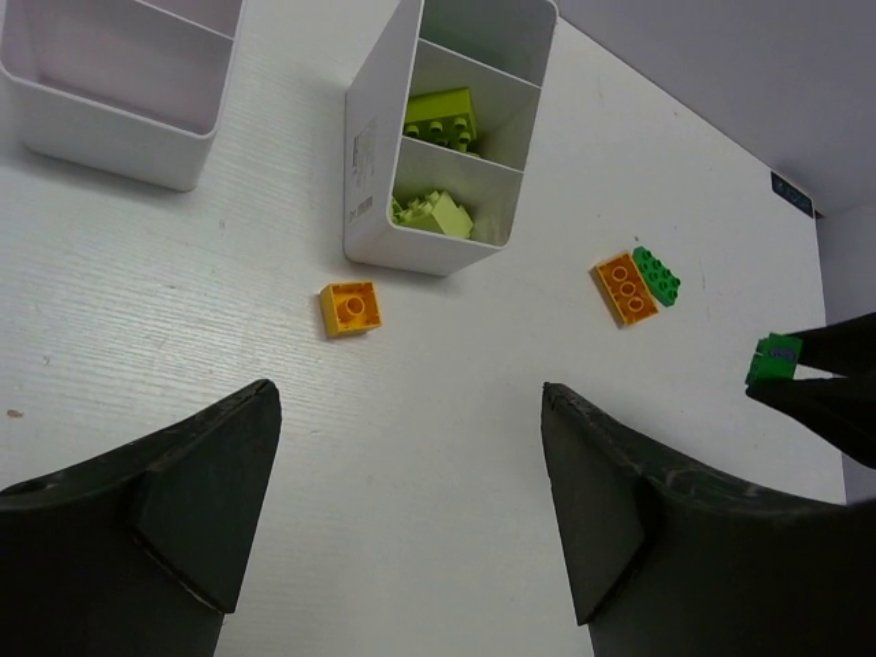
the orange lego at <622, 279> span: 6.3cm
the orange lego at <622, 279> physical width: 3.3cm
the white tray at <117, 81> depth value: 30.6cm
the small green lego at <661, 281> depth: 54.4cm
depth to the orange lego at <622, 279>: 49.7cm
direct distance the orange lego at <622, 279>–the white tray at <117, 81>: 41.8cm
